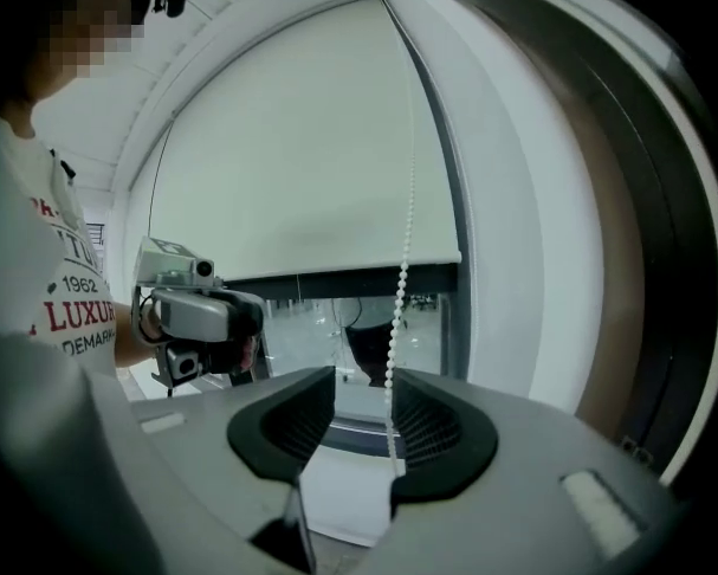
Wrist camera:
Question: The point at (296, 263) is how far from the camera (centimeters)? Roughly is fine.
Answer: 50 centimetres.

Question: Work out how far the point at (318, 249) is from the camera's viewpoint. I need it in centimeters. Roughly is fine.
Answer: 48 centimetres.

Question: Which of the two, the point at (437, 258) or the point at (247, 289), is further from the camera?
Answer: The point at (247, 289).

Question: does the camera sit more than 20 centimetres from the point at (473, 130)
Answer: Yes.

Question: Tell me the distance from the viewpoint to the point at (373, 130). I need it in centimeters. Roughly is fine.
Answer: 41 centimetres.

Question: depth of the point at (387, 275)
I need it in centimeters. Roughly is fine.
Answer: 46 centimetres.

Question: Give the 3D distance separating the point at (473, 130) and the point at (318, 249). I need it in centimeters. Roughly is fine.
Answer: 51 centimetres.

